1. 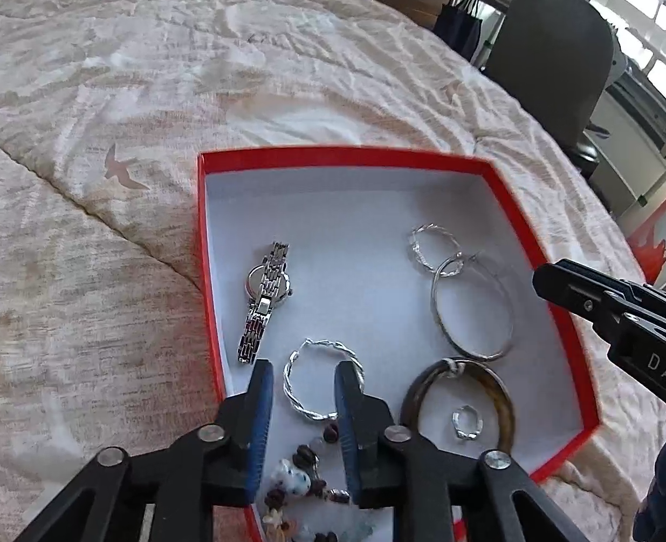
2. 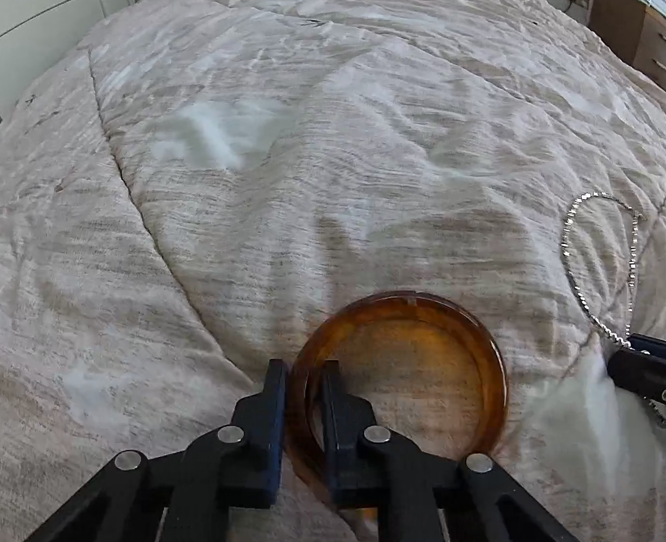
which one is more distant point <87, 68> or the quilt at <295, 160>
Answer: point <87, 68>
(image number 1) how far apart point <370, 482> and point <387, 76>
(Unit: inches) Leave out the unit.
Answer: 15.2
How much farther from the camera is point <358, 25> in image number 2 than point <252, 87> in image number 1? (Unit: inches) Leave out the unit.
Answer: 3.3
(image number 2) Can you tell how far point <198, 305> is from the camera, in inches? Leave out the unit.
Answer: 4.6
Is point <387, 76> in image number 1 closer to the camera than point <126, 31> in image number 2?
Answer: yes
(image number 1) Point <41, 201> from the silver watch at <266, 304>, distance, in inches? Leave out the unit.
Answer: 6.2
